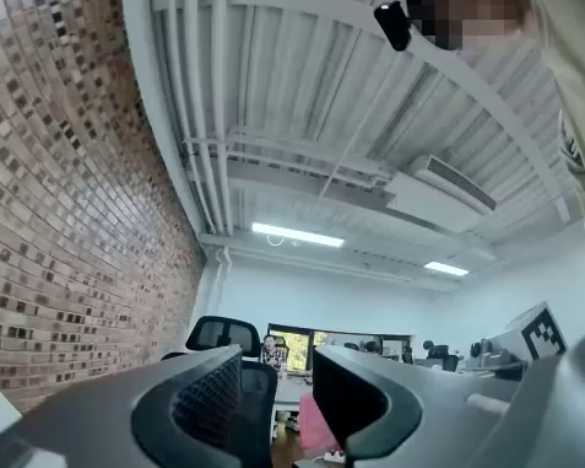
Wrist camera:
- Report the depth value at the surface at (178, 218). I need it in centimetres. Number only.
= 184.4
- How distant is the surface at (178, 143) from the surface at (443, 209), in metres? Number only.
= 2.918
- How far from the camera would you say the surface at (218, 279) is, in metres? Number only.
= 2.912
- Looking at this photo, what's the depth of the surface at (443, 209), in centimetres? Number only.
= 188.0
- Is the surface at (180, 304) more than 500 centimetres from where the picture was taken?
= no
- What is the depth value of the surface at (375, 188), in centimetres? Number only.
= 225.3
